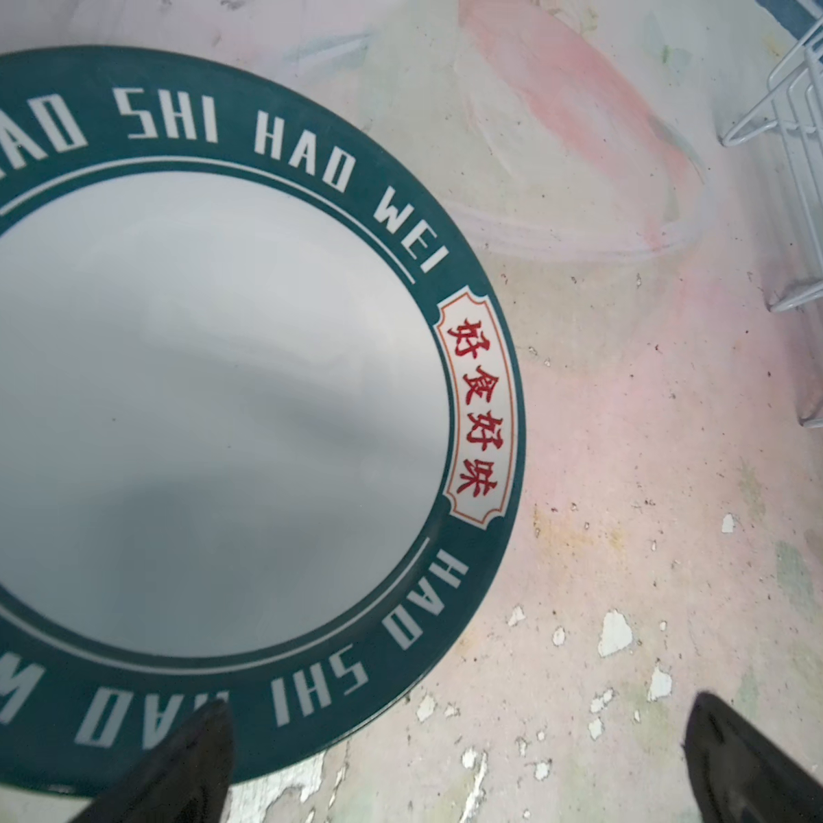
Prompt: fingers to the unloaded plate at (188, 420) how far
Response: 10.5 cm

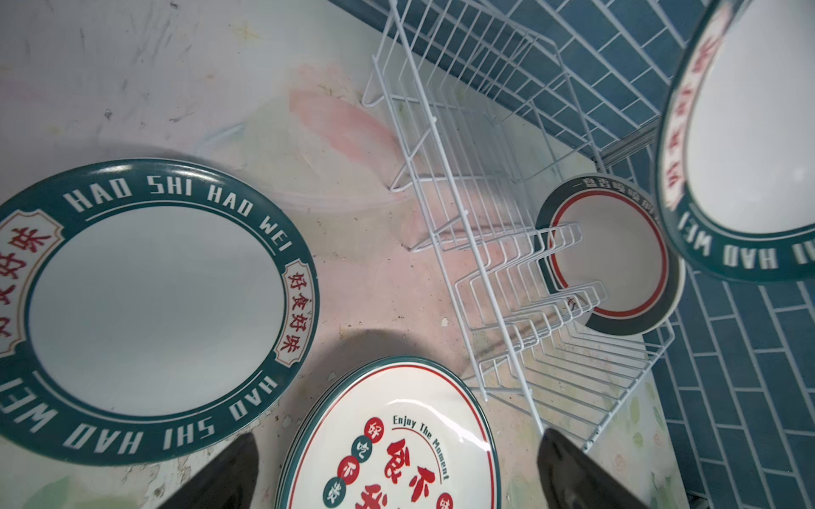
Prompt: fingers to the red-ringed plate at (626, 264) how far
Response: 38.8 cm

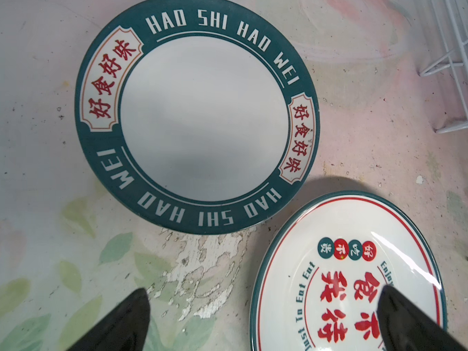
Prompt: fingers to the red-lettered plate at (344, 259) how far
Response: 16.2 cm

